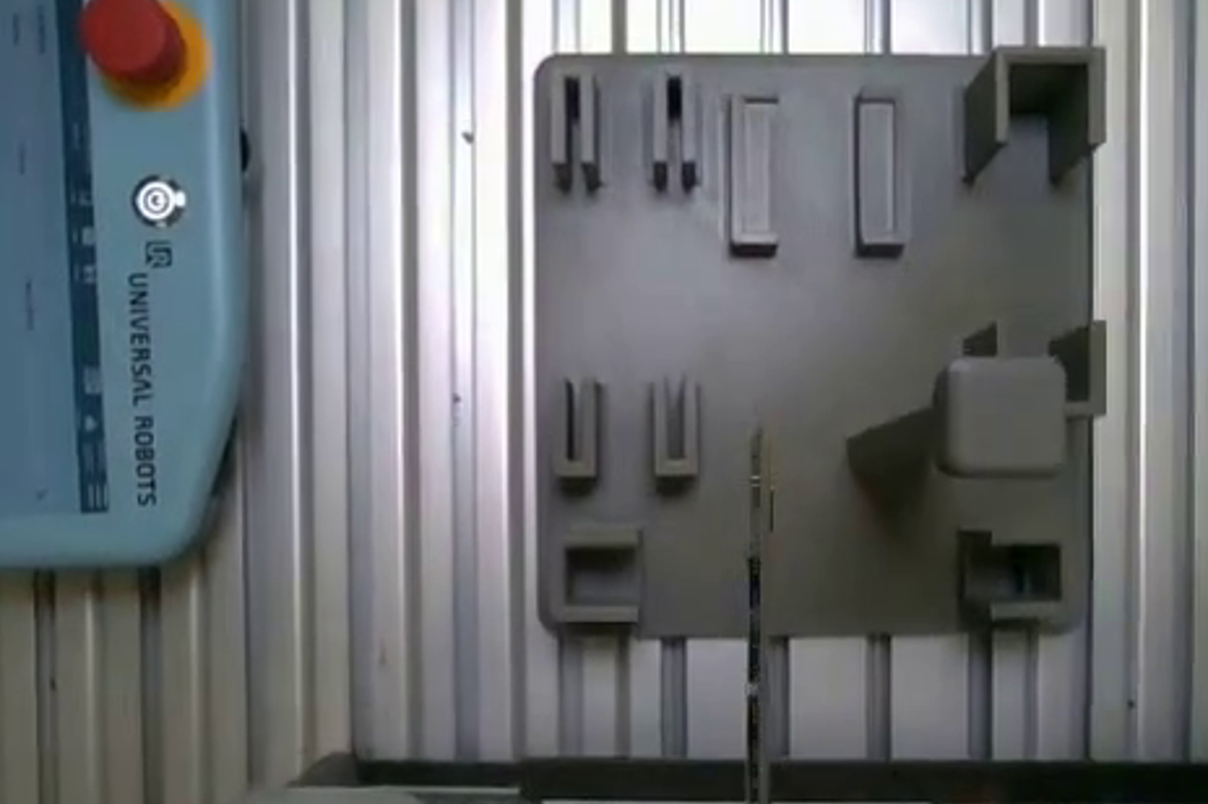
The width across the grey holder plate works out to twenty centimetres.
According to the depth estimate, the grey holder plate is thirty-eight centimetres from the camera.
